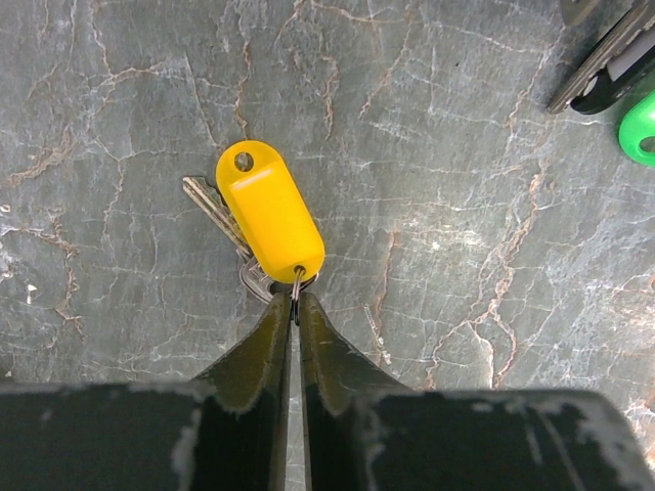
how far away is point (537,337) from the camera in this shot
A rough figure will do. approximately 16 cm
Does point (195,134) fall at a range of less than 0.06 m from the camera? no
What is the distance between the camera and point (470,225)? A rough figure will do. approximately 14 cm
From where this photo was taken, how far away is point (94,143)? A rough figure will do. approximately 14 cm
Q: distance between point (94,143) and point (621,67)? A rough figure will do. approximately 15 cm
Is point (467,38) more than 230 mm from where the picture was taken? no
